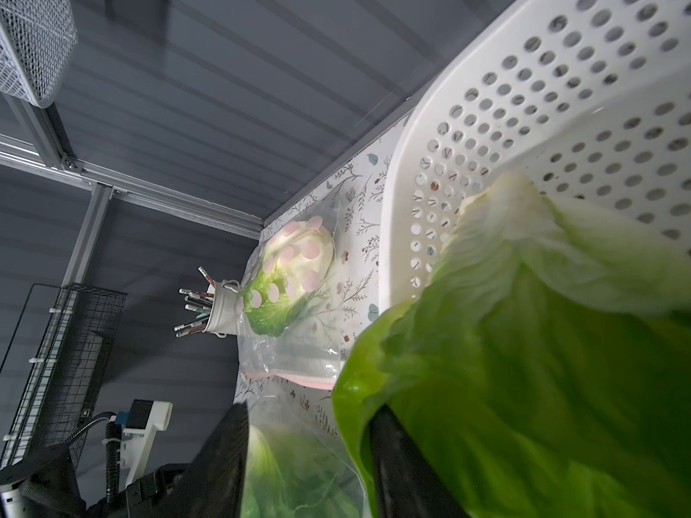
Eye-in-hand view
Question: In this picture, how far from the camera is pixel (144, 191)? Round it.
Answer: 62 cm.

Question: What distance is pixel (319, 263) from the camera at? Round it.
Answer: 38 cm.

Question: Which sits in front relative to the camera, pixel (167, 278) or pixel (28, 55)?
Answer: Pixel (28, 55).

